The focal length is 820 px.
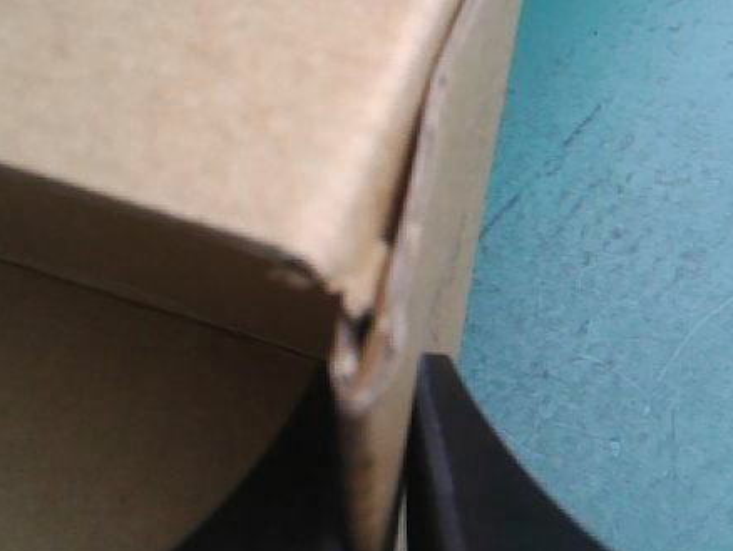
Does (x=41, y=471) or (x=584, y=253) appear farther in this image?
(x=584, y=253)

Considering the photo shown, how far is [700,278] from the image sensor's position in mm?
284

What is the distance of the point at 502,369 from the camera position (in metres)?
0.271

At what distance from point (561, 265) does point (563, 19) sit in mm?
116

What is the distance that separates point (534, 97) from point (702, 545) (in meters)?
0.166

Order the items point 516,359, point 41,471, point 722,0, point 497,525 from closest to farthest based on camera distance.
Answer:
1. point 497,525
2. point 41,471
3. point 516,359
4. point 722,0

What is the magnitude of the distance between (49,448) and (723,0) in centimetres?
30.7

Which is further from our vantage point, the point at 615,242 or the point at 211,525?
the point at 615,242

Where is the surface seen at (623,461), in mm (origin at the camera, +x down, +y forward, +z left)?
(56, 258, -78)

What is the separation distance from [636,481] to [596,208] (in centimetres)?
9.5

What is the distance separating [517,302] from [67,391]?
0.471ft

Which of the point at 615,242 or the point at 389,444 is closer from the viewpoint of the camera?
the point at 389,444

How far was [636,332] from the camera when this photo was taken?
27.6 cm

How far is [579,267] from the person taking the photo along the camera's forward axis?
0.941 feet

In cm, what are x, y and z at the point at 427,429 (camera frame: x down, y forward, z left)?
(1.8, 9.8, -0.7)

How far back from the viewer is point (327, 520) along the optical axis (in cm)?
8.0

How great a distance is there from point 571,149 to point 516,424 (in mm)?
108

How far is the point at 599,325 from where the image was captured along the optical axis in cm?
27.7

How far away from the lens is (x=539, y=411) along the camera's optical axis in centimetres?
26.5

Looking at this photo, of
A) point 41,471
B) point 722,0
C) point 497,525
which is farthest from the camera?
point 722,0

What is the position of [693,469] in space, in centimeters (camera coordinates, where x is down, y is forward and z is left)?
(5.8, 25.6, -9.8)

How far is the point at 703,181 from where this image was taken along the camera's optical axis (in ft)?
0.991

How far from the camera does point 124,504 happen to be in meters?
0.224
